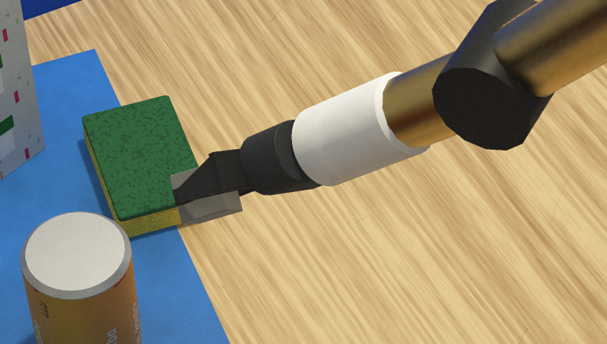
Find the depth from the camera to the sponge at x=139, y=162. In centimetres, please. 122
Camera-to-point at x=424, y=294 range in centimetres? 117
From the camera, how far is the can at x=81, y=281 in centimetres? 104
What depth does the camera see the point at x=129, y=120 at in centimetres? 125
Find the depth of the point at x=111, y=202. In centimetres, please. 120
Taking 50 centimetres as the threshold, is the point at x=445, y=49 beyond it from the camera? Yes
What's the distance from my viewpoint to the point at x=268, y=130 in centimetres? 92
